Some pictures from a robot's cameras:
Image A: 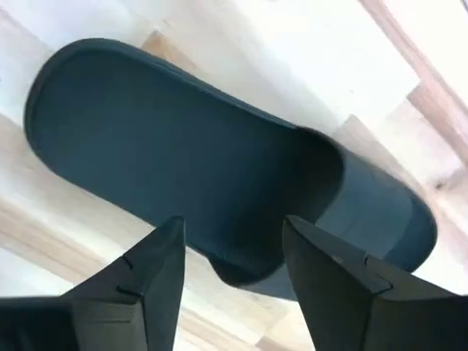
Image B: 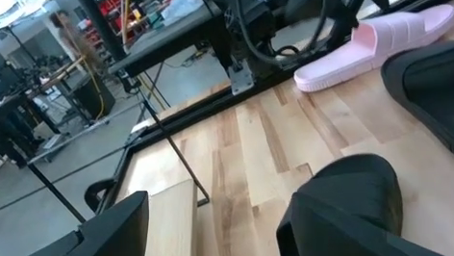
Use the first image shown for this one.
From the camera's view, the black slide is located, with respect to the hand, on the left.
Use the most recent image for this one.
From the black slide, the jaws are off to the left as seen in the photo.
